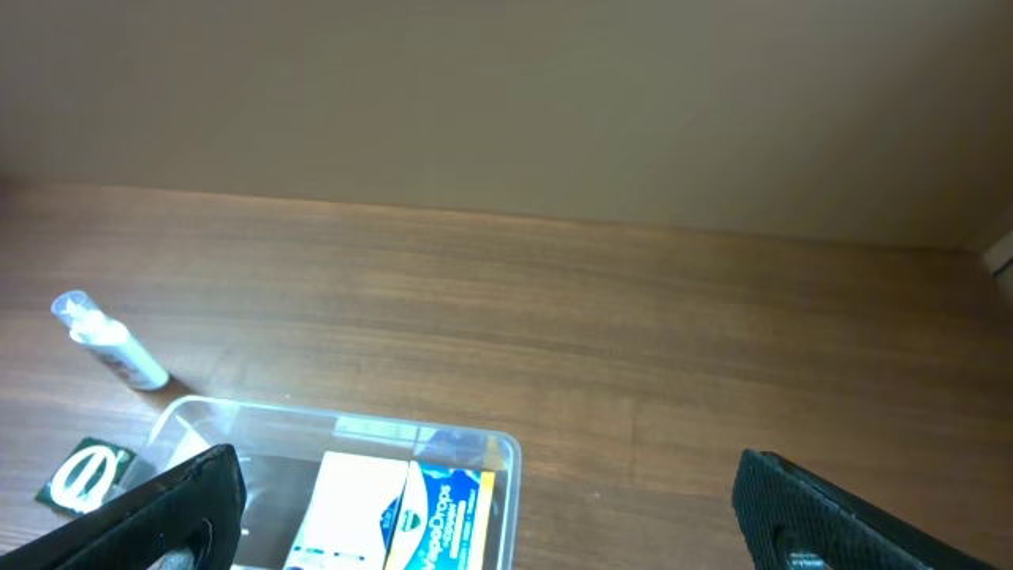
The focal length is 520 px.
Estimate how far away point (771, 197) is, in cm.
68.3
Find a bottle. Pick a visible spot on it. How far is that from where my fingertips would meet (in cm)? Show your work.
Where the fingertips would meet: pixel (500, 471), depth ≈ 9.5 cm
Bottle: pixel (100, 333), depth ≈ 50.4 cm
Ahead = object depth − fingertip depth = 50.4 − 9.5 = 40.9 cm
Right of the fingertips ≈ -39.8 cm
Down from the fingertips ≈ 1.5 cm
Straight-line distance = √(ahead² + right² + down²) = √(40.9² + (-39.8)² + 1.5²) = 57.1 cm
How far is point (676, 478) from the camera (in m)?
0.502
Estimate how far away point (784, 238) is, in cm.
73.1
